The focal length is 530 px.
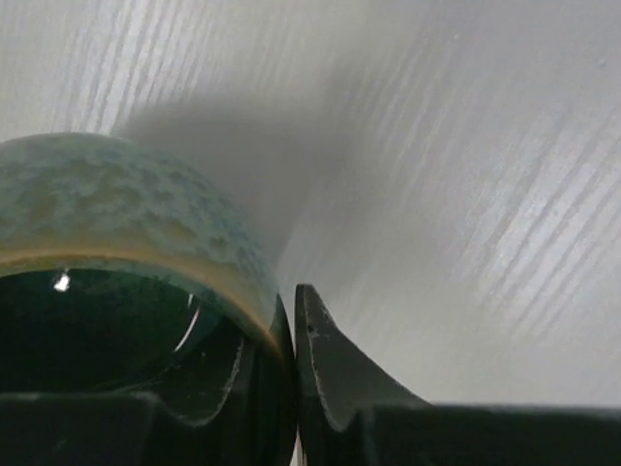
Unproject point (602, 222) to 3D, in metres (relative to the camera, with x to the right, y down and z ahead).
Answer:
(0.085, -0.003, 0.153)

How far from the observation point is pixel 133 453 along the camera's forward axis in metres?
0.03

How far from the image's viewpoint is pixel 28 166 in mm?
90

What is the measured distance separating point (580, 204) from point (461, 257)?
0.121ft

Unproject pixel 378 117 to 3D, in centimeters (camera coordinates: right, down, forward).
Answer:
(2.0, -3.4, 15.4)

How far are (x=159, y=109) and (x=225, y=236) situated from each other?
0.08 meters

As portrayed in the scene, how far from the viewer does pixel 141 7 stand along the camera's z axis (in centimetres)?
15.4

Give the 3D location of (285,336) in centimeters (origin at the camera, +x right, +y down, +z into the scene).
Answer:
(-0.5, 2.1, 10.9)

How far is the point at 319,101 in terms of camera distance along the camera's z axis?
0.15 metres

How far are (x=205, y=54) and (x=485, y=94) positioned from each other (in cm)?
8.2

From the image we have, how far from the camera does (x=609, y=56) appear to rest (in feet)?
0.45

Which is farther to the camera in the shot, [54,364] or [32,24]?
[32,24]

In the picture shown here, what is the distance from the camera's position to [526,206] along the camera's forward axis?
15.6 cm

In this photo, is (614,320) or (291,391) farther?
(614,320)

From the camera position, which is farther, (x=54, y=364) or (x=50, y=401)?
(x=54, y=364)

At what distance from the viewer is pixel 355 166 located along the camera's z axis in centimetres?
16.0

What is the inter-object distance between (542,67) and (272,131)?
7.8cm

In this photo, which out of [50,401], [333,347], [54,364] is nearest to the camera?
[50,401]

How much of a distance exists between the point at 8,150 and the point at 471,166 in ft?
0.39

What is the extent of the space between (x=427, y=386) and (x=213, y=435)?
15.4 cm

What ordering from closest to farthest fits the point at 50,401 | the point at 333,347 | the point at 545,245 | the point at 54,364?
the point at 50,401 < the point at 333,347 < the point at 54,364 < the point at 545,245

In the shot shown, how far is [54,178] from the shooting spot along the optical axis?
0.09 m

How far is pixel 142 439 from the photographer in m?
0.03
